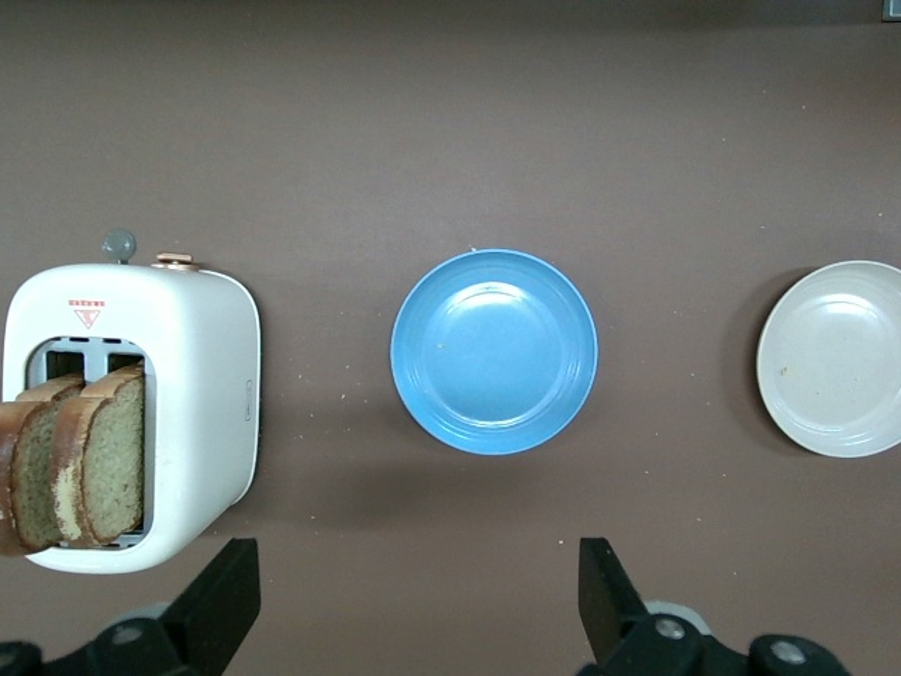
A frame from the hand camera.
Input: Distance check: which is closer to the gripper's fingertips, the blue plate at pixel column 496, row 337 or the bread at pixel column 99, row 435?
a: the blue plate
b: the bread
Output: b: the bread
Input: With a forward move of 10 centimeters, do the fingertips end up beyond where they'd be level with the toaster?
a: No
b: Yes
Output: a: No
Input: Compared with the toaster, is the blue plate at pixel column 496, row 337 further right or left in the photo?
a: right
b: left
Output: a: right
